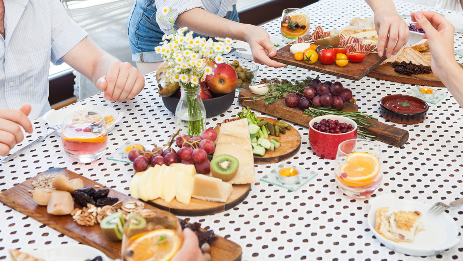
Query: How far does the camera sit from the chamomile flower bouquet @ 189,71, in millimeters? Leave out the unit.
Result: 1378
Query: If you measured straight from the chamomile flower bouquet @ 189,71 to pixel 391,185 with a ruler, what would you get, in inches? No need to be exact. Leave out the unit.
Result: 20
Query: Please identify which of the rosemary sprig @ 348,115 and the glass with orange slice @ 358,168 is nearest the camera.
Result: glass with orange slice
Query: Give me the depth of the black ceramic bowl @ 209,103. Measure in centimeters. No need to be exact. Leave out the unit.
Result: 159
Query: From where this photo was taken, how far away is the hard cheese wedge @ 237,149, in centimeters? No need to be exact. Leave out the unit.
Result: 138
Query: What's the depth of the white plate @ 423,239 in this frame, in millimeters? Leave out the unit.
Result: 1192
